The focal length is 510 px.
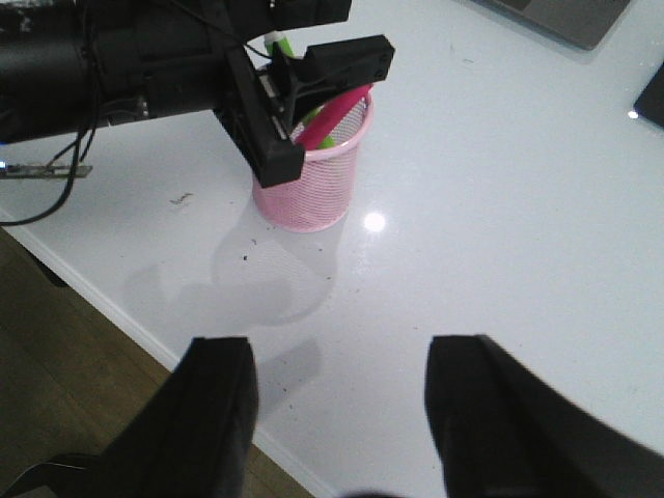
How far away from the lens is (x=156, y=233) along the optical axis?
39.3 cm

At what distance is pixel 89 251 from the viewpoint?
382 millimetres

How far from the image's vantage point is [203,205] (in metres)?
0.408

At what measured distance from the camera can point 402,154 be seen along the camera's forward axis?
0.446m

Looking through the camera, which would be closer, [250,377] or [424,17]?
[250,377]

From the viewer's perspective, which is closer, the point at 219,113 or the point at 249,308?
the point at 219,113

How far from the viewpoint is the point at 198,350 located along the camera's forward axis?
0.104 metres

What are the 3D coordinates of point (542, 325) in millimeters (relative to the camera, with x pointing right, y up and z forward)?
(155, -64, 373)

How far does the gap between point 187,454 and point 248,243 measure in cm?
32.0

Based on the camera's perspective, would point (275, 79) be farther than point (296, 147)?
Yes

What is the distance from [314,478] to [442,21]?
454mm

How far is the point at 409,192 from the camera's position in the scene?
426 mm

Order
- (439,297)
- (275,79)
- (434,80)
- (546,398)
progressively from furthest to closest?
(434,80) > (439,297) > (275,79) > (546,398)

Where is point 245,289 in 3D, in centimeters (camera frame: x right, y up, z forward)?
(-6.1, -3.9, 37.4)

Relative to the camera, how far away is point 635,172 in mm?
450

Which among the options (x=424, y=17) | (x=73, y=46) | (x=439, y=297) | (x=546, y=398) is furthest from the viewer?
(x=424, y=17)

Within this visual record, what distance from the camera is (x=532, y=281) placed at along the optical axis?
39.1cm

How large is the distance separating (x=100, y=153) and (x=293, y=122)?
9.20 inches

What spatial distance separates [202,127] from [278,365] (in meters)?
0.223

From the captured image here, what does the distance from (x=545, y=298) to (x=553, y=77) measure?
0.798 ft

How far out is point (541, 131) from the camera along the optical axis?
46.9cm

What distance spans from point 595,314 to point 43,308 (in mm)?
1159

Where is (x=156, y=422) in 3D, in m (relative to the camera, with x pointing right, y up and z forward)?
(-0.028, -0.030, 0.084)
